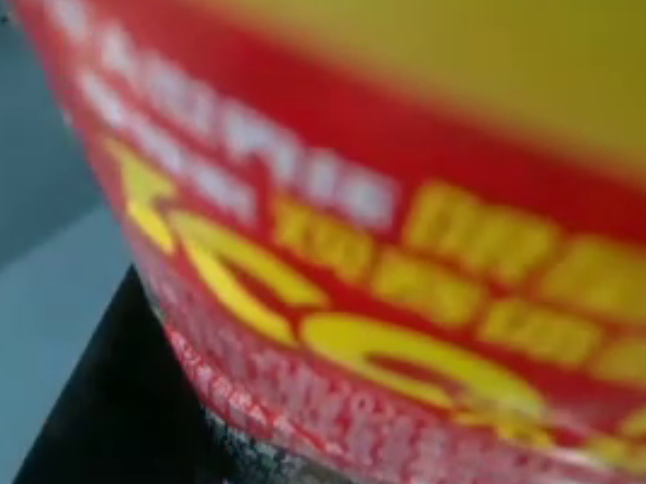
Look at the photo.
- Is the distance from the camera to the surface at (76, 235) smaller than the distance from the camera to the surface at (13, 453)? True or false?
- false
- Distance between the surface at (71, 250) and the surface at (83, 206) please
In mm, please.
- roughly 30 millimetres
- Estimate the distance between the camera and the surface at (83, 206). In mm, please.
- Estimated at 449 millimetres.
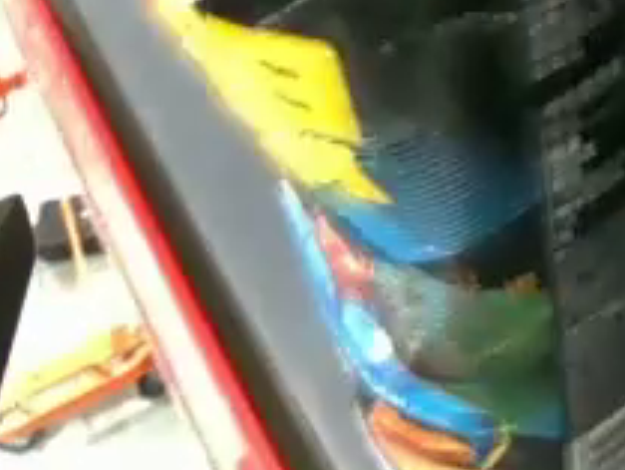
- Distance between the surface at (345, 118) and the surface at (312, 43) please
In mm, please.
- roughly 11 millimetres
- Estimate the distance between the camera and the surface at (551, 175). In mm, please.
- Estimated at 114 millimetres.
